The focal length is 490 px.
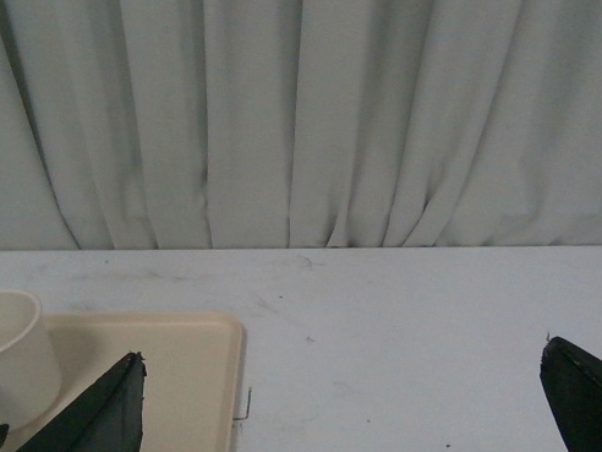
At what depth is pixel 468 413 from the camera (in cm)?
41.0

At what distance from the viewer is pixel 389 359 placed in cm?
46.4

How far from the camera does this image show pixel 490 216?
610mm

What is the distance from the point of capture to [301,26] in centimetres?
47.3

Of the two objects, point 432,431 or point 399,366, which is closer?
point 432,431

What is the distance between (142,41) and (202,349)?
30.4 centimetres

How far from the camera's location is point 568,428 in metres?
0.09

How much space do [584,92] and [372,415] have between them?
0.40m

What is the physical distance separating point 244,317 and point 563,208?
0.41 metres

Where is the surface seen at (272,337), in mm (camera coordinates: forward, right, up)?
(489, -29, -113)

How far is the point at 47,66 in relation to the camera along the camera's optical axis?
1.654 feet

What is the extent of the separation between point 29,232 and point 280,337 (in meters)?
0.36

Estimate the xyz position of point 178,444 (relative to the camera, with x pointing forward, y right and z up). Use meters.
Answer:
(0.373, -0.097, -0.172)

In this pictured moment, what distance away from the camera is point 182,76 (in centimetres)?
49.3

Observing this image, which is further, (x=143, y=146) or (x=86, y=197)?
(x=86, y=197)

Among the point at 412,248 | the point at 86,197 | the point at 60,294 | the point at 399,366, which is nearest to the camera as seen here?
the point at 399,366

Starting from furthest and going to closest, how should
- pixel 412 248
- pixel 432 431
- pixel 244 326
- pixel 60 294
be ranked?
pixel 412 248 → pixel 60 294 → pixel 244 326 → pixel 432 431

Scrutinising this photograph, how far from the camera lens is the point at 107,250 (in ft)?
2.08

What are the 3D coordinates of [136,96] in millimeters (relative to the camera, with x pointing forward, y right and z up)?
(501, -170, 134)

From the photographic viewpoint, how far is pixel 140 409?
0.320 ft

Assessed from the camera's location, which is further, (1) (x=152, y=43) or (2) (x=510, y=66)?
(2) (x=510, y=66)

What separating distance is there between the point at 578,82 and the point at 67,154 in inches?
22.07
